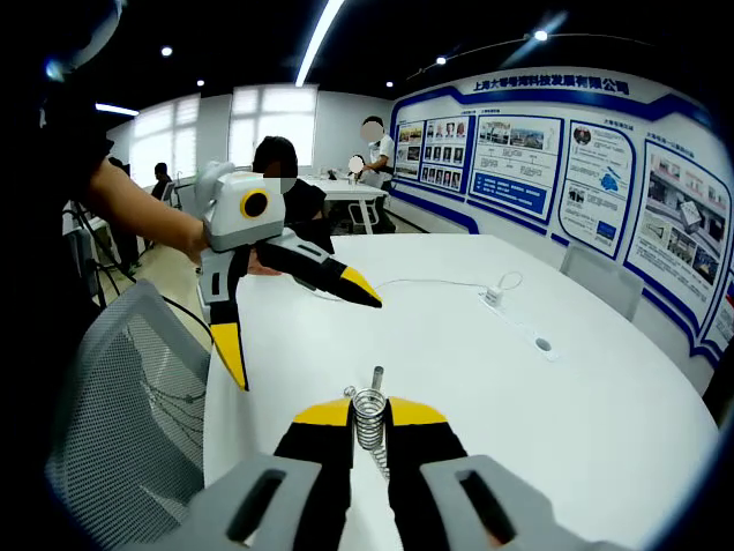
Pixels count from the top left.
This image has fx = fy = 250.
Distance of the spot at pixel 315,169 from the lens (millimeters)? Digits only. 4252
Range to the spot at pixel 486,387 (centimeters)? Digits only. 30.3
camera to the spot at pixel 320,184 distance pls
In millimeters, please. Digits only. 2667
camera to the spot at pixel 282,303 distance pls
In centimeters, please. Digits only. 46.5
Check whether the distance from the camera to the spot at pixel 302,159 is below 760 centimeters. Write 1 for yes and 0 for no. 1
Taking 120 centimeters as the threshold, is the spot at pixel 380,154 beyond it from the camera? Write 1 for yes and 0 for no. 1
